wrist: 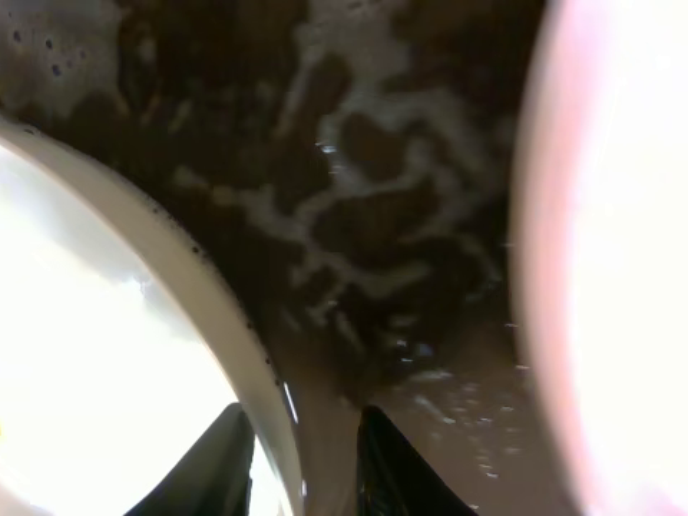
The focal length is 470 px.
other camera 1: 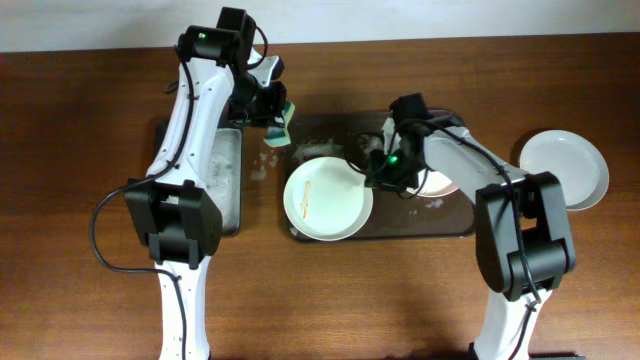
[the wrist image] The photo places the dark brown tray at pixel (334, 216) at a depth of 90 millimetres.
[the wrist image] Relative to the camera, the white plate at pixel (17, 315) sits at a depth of 117 millimetres.
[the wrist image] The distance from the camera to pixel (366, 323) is 97 millimetres.
